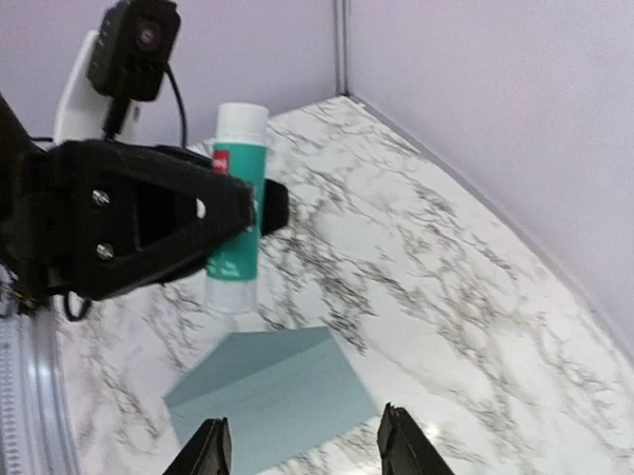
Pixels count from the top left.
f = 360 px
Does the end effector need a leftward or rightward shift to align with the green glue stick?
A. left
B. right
A
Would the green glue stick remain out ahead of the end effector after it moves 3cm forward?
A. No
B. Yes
B
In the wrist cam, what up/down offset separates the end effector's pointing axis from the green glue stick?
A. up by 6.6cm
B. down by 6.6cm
A
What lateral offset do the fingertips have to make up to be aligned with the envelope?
Left by 0.5cm
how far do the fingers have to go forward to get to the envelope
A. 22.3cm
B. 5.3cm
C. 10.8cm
A
